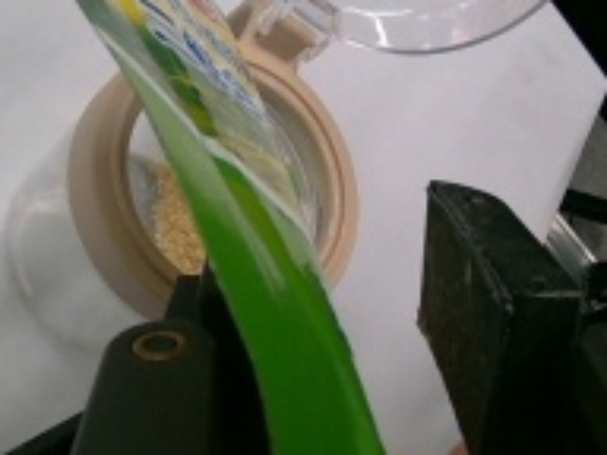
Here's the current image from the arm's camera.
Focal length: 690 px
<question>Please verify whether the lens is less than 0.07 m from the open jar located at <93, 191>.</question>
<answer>no</answer>
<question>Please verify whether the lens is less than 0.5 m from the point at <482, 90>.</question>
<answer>yes</answer>
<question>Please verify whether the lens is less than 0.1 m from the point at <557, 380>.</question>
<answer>yes</answer>
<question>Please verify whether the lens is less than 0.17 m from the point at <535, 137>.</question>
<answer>no</answer>
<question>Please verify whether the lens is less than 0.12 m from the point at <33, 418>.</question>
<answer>no</answer>
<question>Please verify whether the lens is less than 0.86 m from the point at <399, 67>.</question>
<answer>yes</answer>
